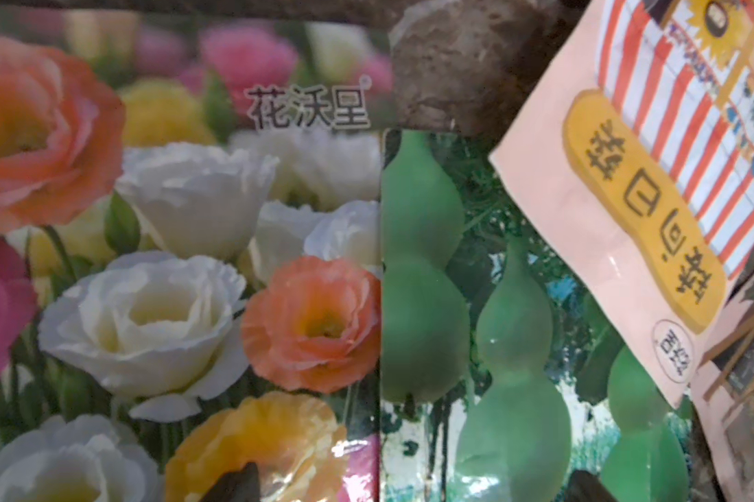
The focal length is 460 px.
Which way, and how far, should the hand shift sideways to be centered on the flower packet at pixel (696, 77)? Answer in cm. Round it.
Answer: The lateral move that lines the hand up with the flower packet at pixel (696, 77) is 9 centimeters to the right.
remaining fingertip advance to the flower packet at pixel (696, 77)? Answer in cm. Round it.
Answer: The forward offset of the flower packet at pixel (696, 77) from the gripper's fingertips along the approach axis is 9 centimeters.
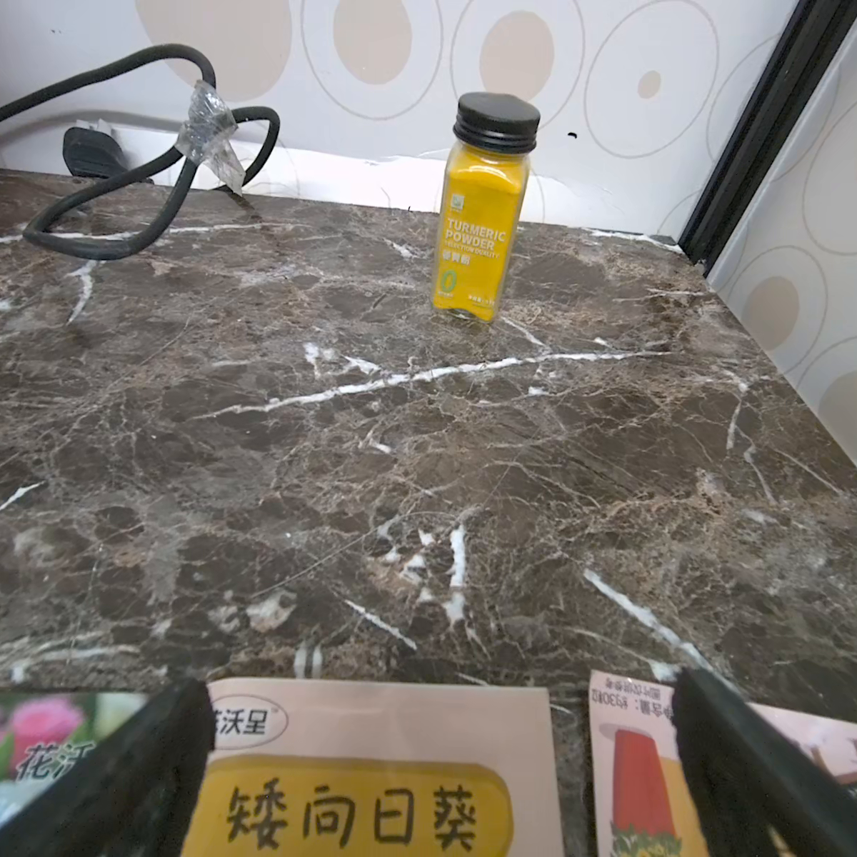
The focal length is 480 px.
remaining fingertip advance to the yellow turmeric jar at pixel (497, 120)? Answer in cm. Round it.
Answer: The forward offset of the yellow turmeric jar from the gripper's fingertips along the approach axis is 20 centimeters.
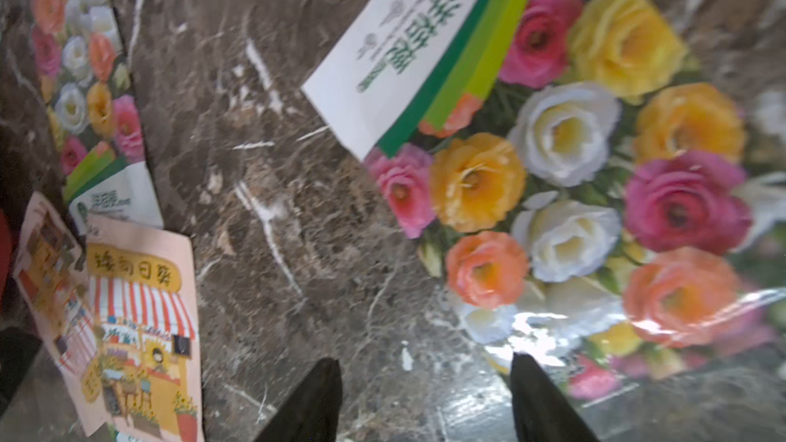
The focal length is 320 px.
remaining fingertip advance to the flower-print packet at pixel (75, 38)? Answer in cm. Round it.
Answer: The forward offset of the flower-print packet at pixel (75, 38) from the gripper's fingertips along the approach axis is 17 centimeters.
